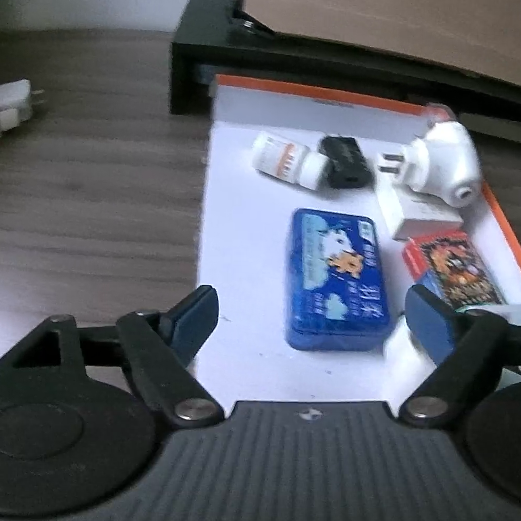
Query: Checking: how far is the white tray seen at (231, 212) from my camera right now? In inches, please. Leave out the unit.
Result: 11
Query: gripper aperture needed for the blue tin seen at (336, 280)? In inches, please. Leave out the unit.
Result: 2
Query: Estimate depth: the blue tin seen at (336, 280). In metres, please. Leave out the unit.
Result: 0.23
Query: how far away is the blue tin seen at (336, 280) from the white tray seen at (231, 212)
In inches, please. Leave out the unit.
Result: 4
